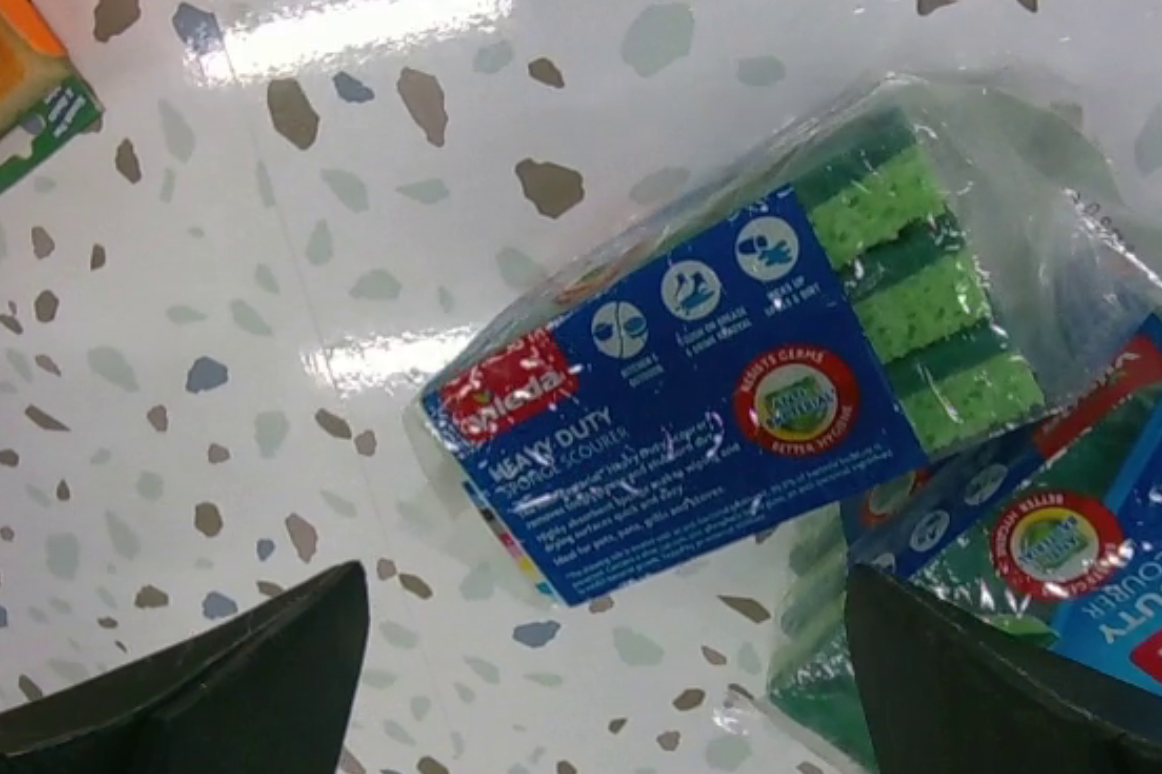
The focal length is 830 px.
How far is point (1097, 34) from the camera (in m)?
0.186
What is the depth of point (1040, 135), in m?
0.195
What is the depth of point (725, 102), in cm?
20.8
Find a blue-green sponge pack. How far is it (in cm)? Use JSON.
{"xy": [845, 314], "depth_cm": 15.5}
